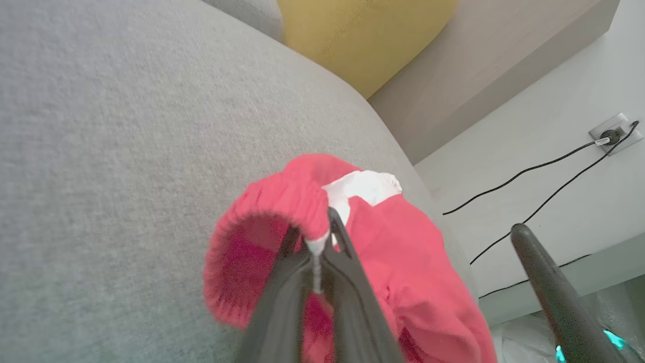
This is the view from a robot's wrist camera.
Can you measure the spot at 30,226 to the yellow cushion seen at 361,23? 0.705 m
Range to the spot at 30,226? 0.096 m
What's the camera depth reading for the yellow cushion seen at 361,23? 0.661 m
